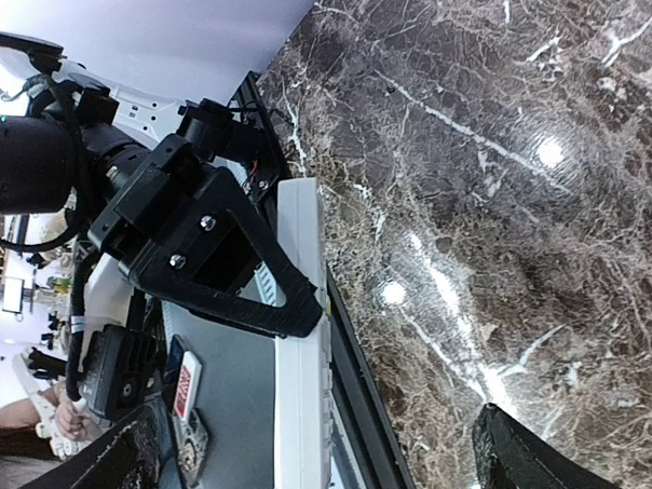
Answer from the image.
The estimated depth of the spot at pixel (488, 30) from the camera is 11.9 inches.
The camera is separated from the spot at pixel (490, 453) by 3.3 inches.
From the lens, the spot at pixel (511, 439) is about 2.9 inches away.
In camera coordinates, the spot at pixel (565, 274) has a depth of 9.1 inches.
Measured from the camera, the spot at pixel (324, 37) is 20.1 inches away.
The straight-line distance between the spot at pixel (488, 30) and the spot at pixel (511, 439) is 14.4 inches.
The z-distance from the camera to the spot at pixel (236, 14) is 22.1 inches.
